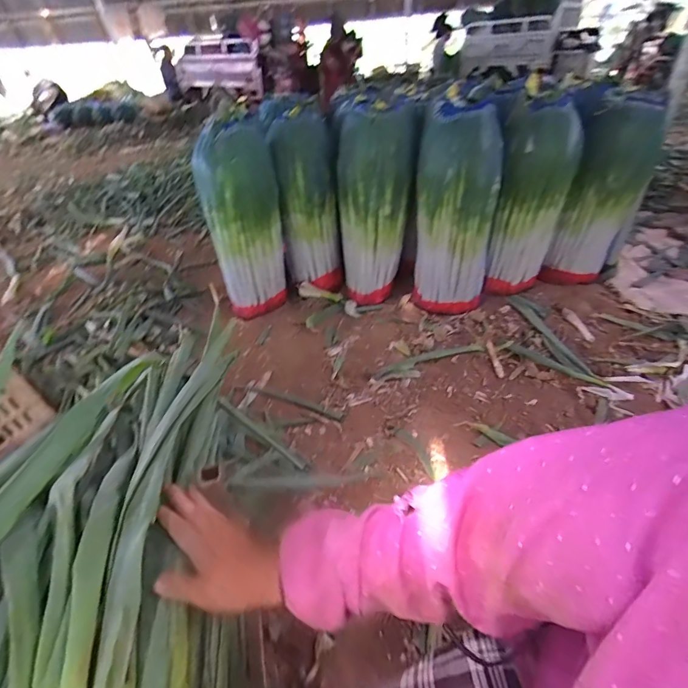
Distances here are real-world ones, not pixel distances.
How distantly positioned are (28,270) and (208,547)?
230.7 cm

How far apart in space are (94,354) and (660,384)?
1.889 meters

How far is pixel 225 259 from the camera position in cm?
147.3

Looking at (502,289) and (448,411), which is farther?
(502,289)

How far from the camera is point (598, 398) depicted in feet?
3.856

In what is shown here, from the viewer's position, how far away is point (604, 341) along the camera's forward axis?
4.454 ft

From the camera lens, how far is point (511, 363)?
131.7 cm

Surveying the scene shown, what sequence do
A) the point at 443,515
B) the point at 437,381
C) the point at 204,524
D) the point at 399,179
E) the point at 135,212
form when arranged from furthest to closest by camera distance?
the point at 135,212 → the point at 399,179 → the point at 437,381 → the point at 204,524 → the point at 443,515

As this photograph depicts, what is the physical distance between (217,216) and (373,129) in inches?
23.62

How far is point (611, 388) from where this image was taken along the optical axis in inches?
46.78

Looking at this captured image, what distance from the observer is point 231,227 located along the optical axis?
1384 millimetres

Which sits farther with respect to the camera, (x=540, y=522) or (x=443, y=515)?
(x=443, y=515)

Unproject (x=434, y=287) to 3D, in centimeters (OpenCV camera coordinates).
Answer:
(36.0, -22.2, 152.9)

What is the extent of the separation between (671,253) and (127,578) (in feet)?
7.710

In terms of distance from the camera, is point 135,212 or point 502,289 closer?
point 502,289

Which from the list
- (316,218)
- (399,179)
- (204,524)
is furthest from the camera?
(316,218)

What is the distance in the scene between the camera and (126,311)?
5.068 feet

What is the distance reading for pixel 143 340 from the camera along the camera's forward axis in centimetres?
143.5

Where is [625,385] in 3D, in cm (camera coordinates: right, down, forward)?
(86.7, 12.8, 118.9)

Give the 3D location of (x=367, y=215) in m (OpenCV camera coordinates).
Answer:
(0.086, -0.470, 1.413)

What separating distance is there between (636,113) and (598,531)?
5.294ft

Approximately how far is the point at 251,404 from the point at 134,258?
125.5 centimetres

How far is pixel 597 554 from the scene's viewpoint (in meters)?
0.217
